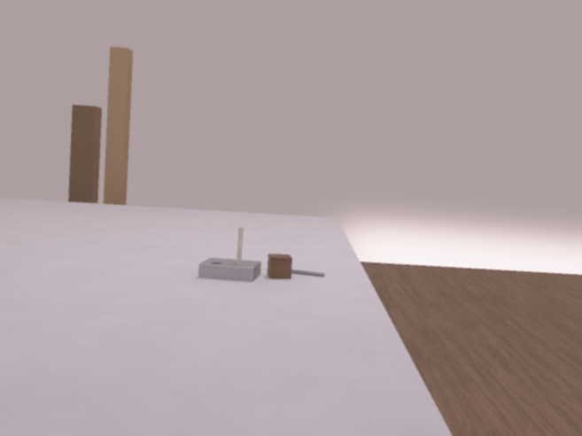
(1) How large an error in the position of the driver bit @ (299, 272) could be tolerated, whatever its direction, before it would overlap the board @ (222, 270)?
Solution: 1.4 inches
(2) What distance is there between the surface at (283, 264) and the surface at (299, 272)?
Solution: 2.0 inches
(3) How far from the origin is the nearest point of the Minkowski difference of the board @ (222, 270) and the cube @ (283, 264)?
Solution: 0.3 inches
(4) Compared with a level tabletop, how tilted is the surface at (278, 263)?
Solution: 90°
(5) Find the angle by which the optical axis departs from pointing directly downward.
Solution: 85°
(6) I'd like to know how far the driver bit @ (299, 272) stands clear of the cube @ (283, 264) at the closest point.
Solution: 0.5 inches
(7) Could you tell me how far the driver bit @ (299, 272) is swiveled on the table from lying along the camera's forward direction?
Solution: 71°
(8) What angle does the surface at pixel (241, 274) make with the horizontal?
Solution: 90°
